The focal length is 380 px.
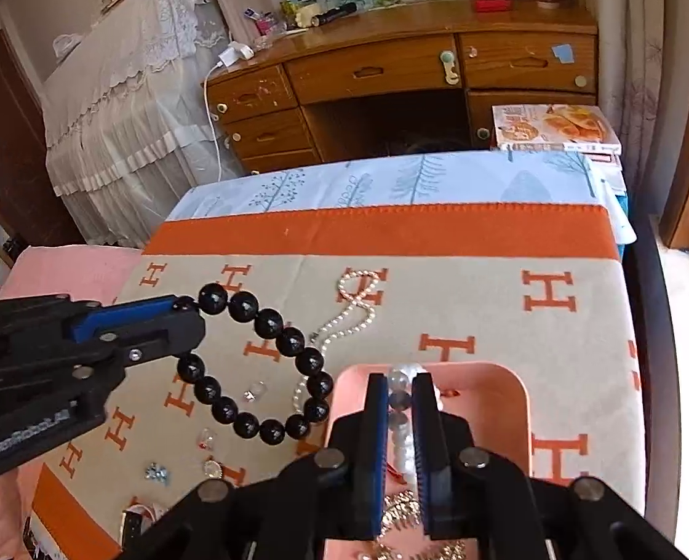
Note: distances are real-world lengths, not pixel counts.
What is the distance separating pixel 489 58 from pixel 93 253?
1225 millimetres

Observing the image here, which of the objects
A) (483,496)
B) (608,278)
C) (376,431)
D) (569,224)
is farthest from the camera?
(569,224)

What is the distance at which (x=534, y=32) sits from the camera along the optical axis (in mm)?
633

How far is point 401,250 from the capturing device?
1.241 feet

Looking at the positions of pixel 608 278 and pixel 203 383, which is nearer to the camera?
pixel 203 383

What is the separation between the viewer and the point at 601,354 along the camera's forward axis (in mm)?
236

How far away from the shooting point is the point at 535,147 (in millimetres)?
580

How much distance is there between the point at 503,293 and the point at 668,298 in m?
0.57

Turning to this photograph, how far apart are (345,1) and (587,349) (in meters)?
1.48

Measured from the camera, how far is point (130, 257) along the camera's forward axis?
0.87m

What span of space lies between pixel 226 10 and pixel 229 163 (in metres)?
0.61

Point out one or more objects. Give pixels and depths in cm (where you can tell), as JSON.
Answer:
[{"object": "book", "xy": [557, 127], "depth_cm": 59.8}, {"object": "wooden desk", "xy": [397, 71], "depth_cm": 85.9}, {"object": "orange tray", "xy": [514, 391], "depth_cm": 21.7}, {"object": "white pearl bracelet", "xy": [405, 371]}]

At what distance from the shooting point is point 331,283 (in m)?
0.38

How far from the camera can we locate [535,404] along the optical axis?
0.771ft

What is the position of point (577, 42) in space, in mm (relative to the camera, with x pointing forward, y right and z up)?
(600, 499, 546)

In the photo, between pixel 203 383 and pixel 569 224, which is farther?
pixel 569 224

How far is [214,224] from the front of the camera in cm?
54.0

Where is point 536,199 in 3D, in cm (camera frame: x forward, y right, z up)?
(36.1, 20.5, 8.9)
